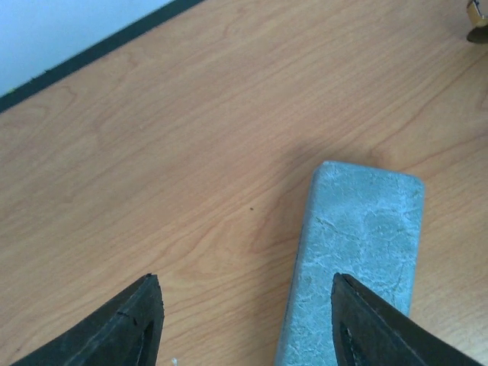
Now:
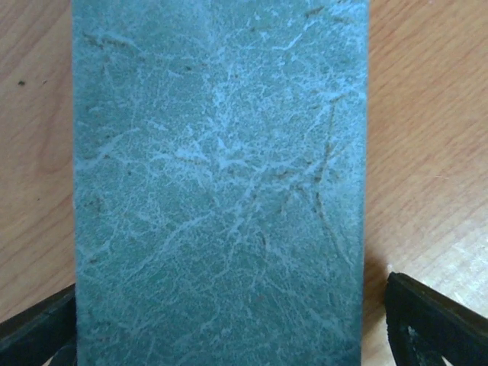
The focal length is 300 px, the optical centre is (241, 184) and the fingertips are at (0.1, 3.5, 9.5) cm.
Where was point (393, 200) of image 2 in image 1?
[421, 303]
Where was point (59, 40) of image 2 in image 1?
[274, 194]
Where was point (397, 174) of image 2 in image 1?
[424, 292]
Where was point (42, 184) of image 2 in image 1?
[250, 258]
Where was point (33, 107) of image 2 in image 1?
[254, 221]
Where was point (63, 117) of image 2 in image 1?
[268, 228]
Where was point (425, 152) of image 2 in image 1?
[438, 283]
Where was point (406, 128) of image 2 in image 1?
[430, 270]
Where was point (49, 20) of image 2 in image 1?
[271, 185]
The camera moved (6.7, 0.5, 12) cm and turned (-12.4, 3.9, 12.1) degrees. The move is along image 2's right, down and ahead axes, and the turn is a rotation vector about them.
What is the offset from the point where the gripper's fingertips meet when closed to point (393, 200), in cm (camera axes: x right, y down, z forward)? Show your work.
Match in image 1: (421, 303)
Lens distortion: small
Without the rotation = (421, 303) rotated by (12.4, -3.9, -12.1) degrees = (400, 196)
Parallax in x = 400 - 393 = 7 px, too small to triangulate
Depth by eye ~ 9.6 cm
Right of the camera = (x - centre x) * depth / focal length = (393 - 241) * 9.6 / 300 = 4.9 cm
Down from the camera = (y - centre y) * depth / focal length = (200 - 184) * 9.6 / 300 = 0.5 cm
From the fingertips = (right, down, depth) - fingertips = (4.9, 0.5, 9.6) - (0.1, 3.5, 9.5) = (4.8, -3.0, 0.1) cm
Is that point where the fingertips would close? no
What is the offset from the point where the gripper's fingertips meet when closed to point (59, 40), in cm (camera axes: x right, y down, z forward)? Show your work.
Match in image 1: (274, 194)
Lens distortion: small
Without the rotation = (274, 194) rotated by (12.4, -3.9, -12.1) degrees = (248, 124)
Parallax in x = 248 - 59 = 189 px
Pixels from centre = 248 - 241 = 7 px
Depth = (focal length * move right - pixels from centre * move ahead) / parallax = (300 * 6.7 - 7 * 12) / 189 = (2010 - 84) / 189 = 1926 / 189 = 10.2 cm
Right of the camera ~ -6.3 cm
Down from the camera ~ -5.0 cm
From the fingertips = (right, down, depth) - fingertips = (-6.3, -5.0, 10.2) - (0.1, 3.5, 9.5) = (-6.4, -8.5, 0.7) cm
Is that point where the fingertips would close? no
